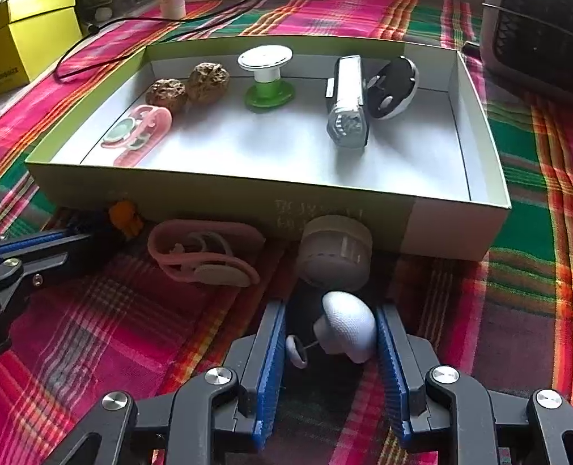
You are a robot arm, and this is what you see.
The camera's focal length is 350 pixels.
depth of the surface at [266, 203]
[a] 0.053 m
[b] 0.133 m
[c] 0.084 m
b
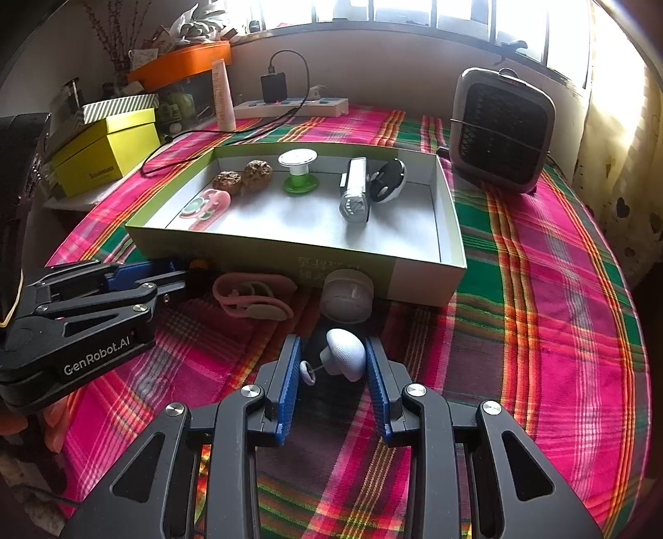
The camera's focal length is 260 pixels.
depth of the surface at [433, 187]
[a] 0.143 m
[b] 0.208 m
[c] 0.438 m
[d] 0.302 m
b
